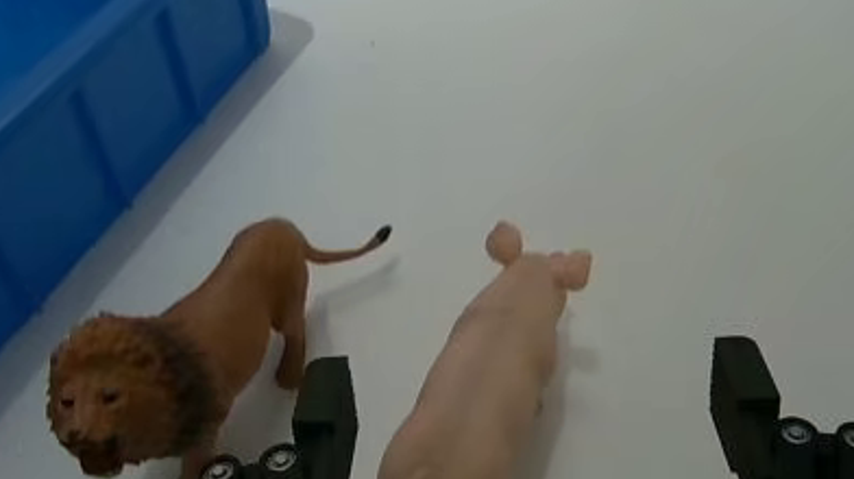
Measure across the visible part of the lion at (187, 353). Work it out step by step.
Physical span ≈ 8.0 cm
Opposite edges: (96, 475), (287, 221)
Apparent span = √((287 - 96)² + (475 - 221)²) = 318 px
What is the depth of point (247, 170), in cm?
31.6
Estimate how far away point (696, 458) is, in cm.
24.4
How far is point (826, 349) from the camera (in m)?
0.273
